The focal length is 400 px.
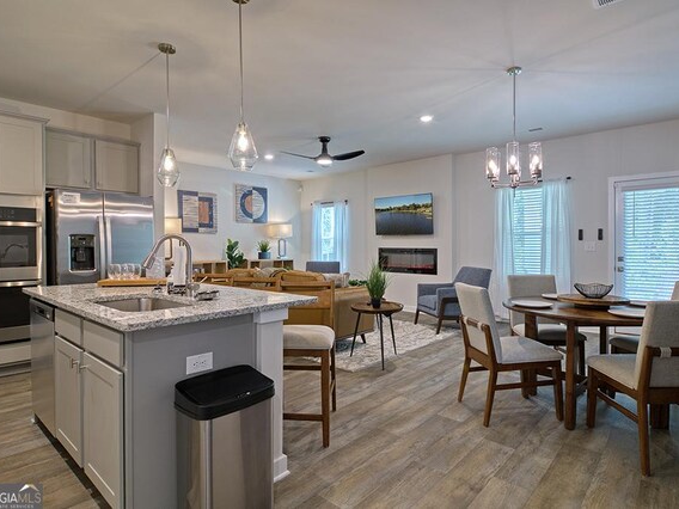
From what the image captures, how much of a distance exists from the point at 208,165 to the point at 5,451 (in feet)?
18.6

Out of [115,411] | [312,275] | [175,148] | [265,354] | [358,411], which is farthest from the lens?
[175,148]

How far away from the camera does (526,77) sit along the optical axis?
11.5 feet

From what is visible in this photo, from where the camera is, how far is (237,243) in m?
7.58

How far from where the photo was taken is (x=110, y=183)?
466cm

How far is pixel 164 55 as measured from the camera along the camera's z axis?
316cm

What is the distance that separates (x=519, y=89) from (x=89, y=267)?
4.61 m

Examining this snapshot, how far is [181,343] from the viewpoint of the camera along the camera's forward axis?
1.75 m

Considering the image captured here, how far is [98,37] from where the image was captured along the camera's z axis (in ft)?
9.47

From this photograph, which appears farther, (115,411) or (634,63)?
(634,63)

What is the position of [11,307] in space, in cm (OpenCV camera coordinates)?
(-304, 49, 377)

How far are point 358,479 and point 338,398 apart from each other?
1075 mm

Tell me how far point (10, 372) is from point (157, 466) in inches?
127

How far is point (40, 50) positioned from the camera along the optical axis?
3099mm

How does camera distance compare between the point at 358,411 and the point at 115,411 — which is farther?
the point at 358,411

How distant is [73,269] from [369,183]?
5.11 meters

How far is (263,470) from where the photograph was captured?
174cm

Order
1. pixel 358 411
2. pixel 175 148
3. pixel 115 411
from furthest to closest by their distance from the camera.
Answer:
1. pixel 175 148
2. pixel 358 411
3. pixel 115 411

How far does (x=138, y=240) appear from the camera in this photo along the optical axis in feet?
14.4

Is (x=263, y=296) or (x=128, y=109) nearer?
(x=263, y=296)

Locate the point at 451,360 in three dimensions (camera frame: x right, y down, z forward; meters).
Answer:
(1.18, 1.11, 4.15)

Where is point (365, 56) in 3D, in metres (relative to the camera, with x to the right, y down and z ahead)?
(0.21, -1.56, 3.14)

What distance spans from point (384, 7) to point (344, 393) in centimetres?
281
